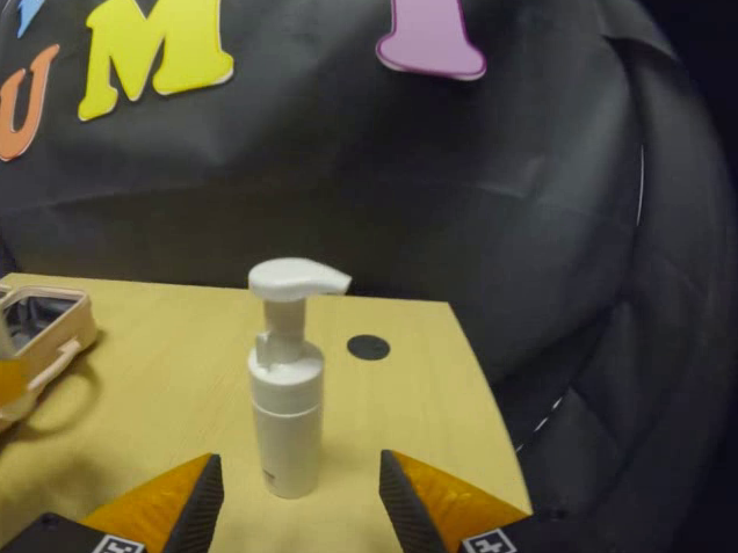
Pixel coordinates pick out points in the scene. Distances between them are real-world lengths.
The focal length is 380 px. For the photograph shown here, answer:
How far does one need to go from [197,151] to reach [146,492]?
1.957ft

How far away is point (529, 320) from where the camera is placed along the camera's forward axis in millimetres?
700

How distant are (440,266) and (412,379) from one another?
0.926 ft

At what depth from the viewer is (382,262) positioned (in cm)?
64.2

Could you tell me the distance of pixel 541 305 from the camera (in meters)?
0.688

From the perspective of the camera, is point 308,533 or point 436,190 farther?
point 436,190

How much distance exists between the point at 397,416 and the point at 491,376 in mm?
468

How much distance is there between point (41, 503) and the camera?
167mm

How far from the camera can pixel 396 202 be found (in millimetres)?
598

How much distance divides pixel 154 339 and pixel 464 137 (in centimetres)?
56.3

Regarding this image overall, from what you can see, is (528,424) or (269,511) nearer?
(269,511)

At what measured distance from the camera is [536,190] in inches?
23.48

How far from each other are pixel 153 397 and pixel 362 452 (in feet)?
0.740

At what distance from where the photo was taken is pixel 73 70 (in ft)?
1.566

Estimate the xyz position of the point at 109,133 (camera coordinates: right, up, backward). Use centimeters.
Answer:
(-44.7, 32.2, -53.6)

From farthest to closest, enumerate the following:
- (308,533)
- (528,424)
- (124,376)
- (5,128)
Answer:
(528,424) → (5,128) → (124,376) → (308,533)

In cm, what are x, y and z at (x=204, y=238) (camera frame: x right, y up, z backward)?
(-28.2, 8.4, -62.2)

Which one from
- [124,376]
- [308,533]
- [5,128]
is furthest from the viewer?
[5,128]

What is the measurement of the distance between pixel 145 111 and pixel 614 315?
1.015 meters

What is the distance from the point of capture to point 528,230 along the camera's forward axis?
622mm

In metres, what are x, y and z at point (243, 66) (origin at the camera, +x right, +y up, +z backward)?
(-0.169, 0.381, -0.489)

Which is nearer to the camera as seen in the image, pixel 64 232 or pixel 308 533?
pixel 308 533

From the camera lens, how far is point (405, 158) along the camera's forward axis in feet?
1.858
